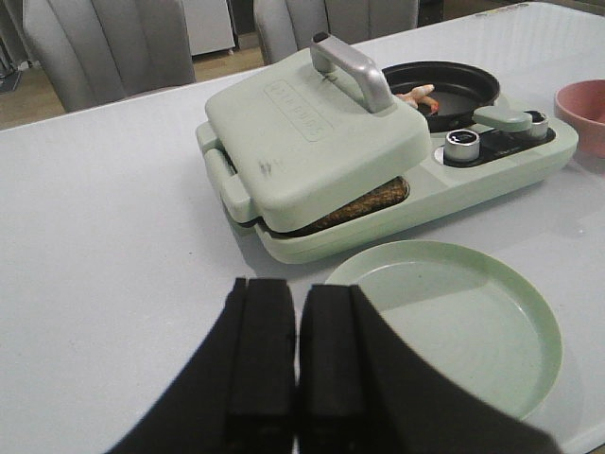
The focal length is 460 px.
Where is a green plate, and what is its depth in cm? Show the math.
Pixel: (469, 314)
Opposite edges: (380, 245), (554, 381)
Size in the image = sqrt((554 - 380)**2 + (381 - 245)**2) = 221 px
True size ~ 17.0 cm
Depth = focal length * true size / size in the image = 460 * 17.0 / 221 = 35.4 cm
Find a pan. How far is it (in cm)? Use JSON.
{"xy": [465, 87], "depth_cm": 60.2}
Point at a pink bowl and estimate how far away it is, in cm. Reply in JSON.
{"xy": [579, 101], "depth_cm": 57.3}
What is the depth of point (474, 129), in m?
0.509
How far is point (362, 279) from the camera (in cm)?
42.0
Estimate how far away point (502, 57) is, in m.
0.819
